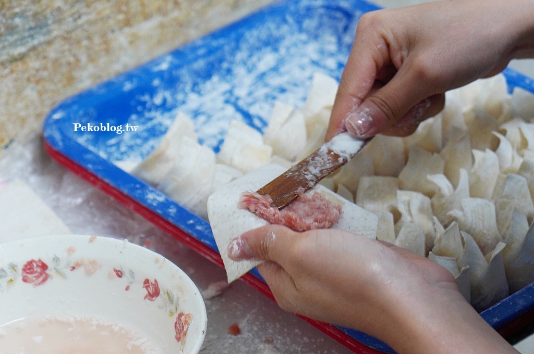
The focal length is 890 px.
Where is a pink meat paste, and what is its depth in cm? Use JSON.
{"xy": [294, 211], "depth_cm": 55.8}
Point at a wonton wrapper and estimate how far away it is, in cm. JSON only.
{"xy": [246, 219], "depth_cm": 54.4}
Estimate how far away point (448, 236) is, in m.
0.602
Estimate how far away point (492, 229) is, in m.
0.622
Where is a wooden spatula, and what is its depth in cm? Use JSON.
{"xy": [312, 169], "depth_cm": 59.3}
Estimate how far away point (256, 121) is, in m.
0.839
